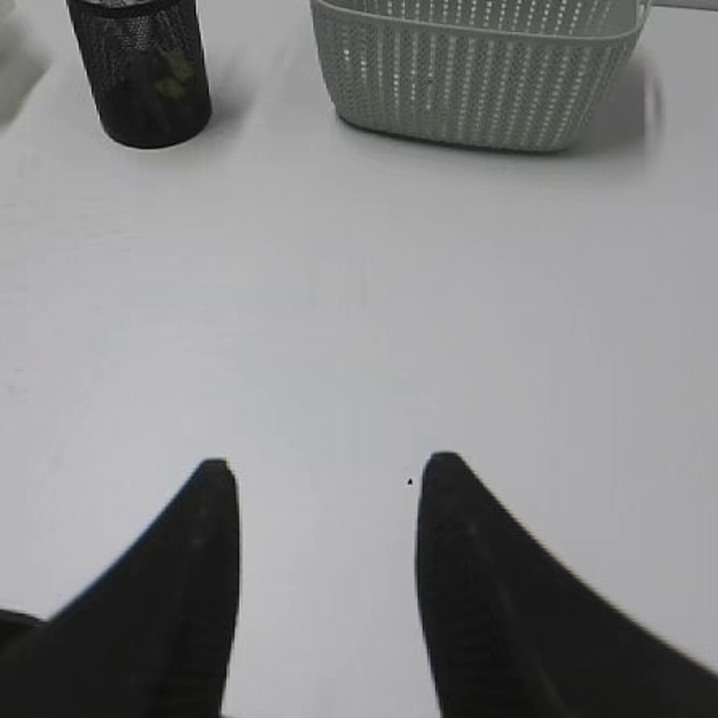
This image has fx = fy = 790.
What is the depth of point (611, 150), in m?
0.497
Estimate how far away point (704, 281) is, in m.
0.427
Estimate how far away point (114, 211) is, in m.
0.468
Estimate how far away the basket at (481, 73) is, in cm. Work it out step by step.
Real size ≈ 17.0 cm
Opposite edges: (323, 75), (616, 75)
Size in the image = 616 - 323 = 293 px
Distance = focal length · real size / size in the image = 790 · 17.0 / 293 = 45.8 cm
